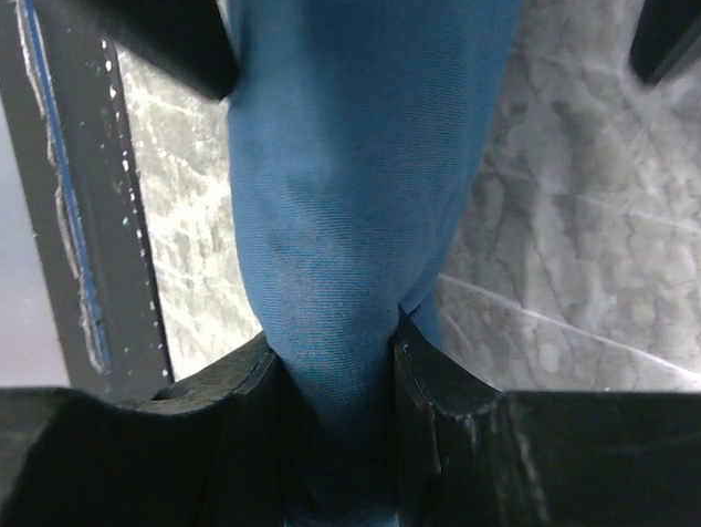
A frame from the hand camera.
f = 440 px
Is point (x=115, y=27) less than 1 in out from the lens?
No
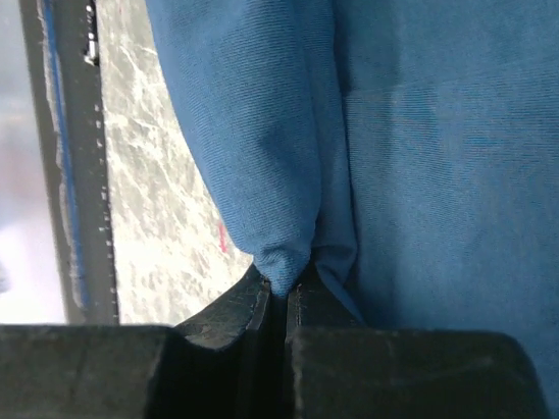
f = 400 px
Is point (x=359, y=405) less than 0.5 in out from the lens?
No
